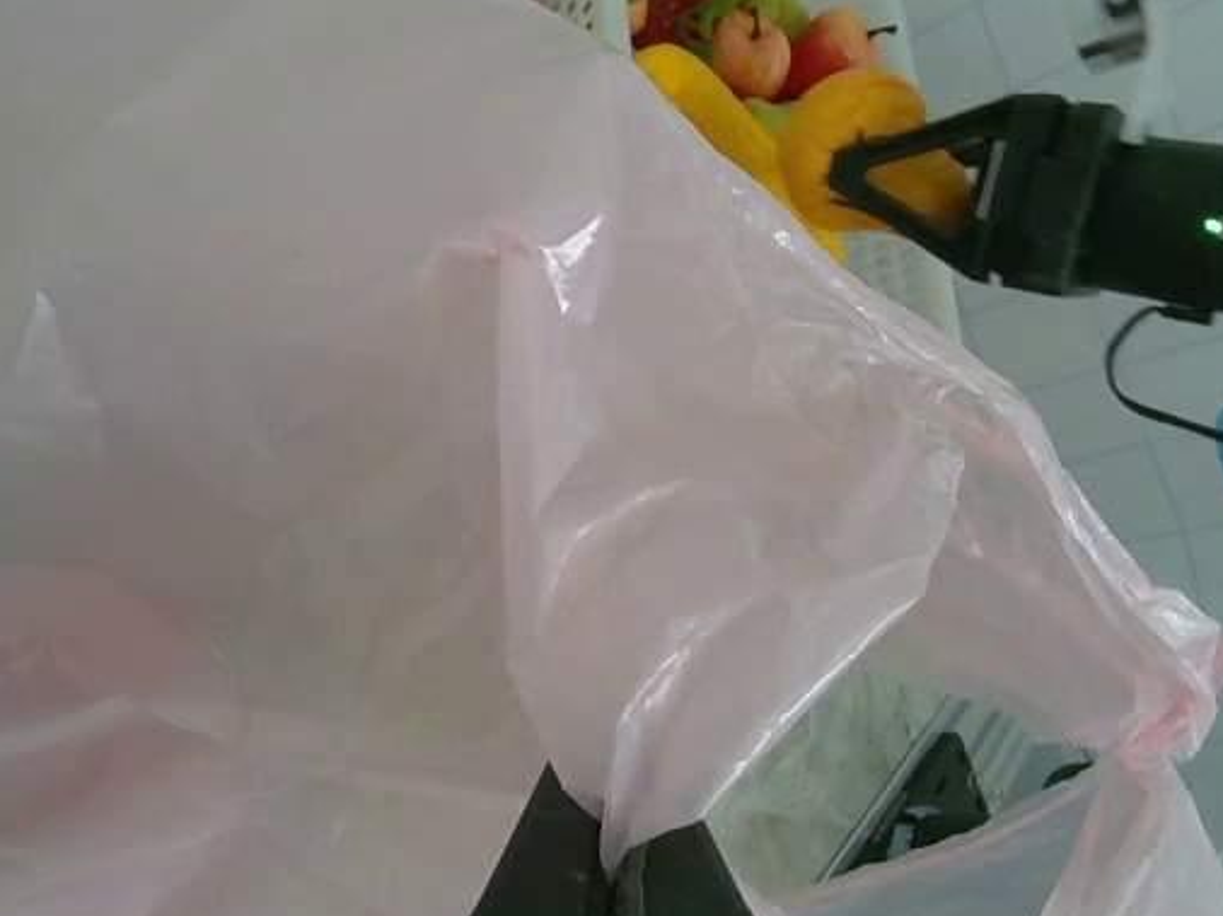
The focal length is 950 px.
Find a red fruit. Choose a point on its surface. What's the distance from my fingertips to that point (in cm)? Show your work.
Where the fingertips would meet: pixel (607, 773), depth ≈ 9.6 cm
Red fruit: pixel (750, 49), depth ≈ 50.5 cm
Ahead = object depth - fingertip depth = 50.5 - 9.6 = 40.9 cm
Right of the fingertips ≈ 8.2 cm
Down from the fingertips ≈ -24.5 cm
Total distance = √(ahead² + right² + down²) = √(40.9² + 8.2² + (-24.5)²) = 48.4 cm
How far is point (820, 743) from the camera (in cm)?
52.5
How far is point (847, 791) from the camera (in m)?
0.532
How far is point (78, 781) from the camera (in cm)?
25.6
